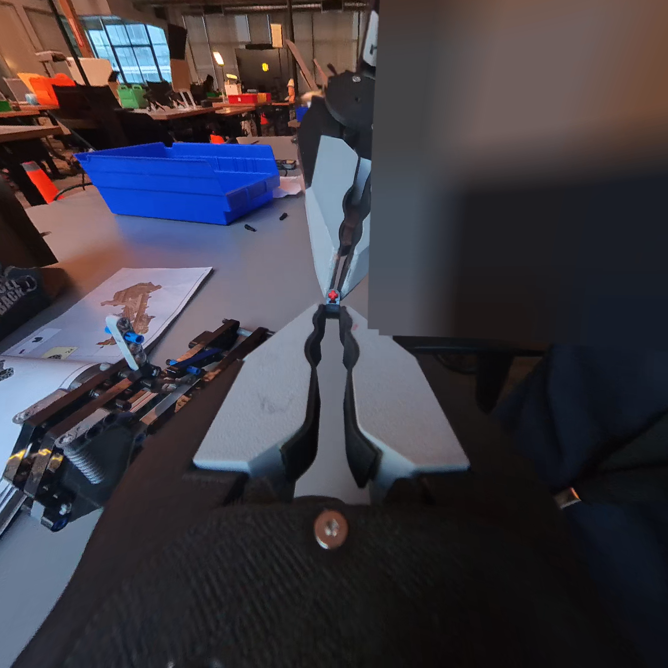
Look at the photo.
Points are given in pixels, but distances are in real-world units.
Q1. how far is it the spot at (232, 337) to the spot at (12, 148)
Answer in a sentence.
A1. The distance is about 2248 millimeters.

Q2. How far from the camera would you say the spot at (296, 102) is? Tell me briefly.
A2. Looks like 2455 millimeters.

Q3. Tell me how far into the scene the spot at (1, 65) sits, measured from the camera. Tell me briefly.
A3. Estimated at 4251 millimeters.

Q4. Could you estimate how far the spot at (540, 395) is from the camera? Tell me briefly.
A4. 244 millimeters from the camera.

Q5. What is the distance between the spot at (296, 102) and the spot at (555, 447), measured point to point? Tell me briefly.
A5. About 3121 millimeters.

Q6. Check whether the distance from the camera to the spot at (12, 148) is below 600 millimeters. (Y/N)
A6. N

